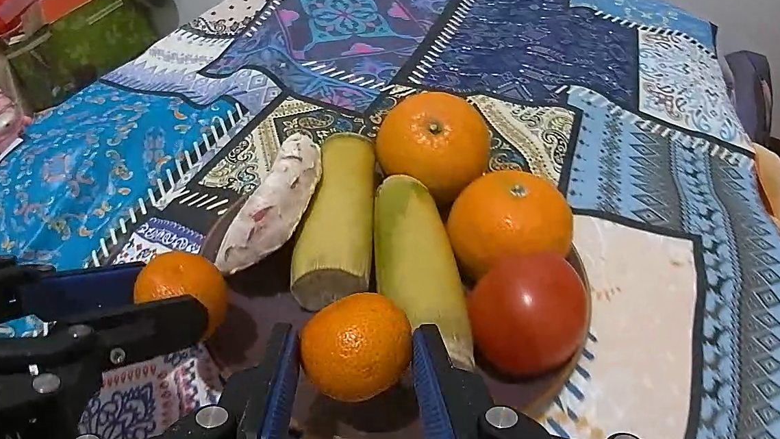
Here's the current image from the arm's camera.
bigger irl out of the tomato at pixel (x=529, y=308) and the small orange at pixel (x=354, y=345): the tomato
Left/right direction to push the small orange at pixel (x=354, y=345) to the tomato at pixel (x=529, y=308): right.
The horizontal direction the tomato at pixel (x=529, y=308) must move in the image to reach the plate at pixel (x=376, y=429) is left.
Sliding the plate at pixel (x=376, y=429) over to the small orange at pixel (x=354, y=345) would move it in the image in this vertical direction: up.
